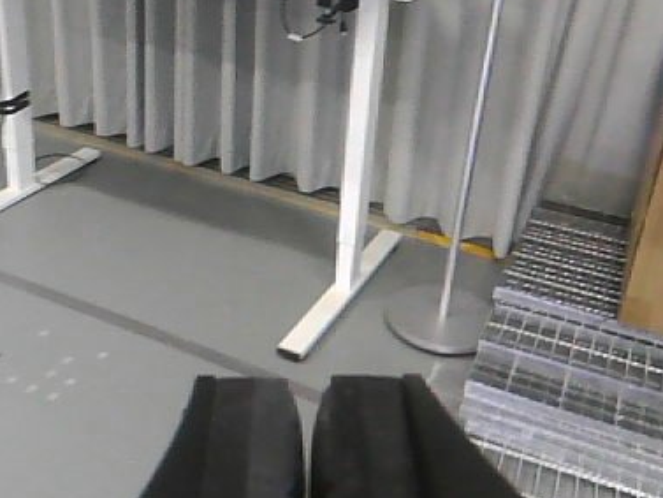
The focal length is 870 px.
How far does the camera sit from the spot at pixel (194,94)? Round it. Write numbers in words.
Two hundred fifty-nine centimetres.
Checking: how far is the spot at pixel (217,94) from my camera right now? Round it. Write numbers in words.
Two hundred sixty centimetres.
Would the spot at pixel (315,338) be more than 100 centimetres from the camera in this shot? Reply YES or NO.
YES.
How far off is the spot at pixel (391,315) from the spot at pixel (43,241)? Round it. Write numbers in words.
Ninety-four centimetres.
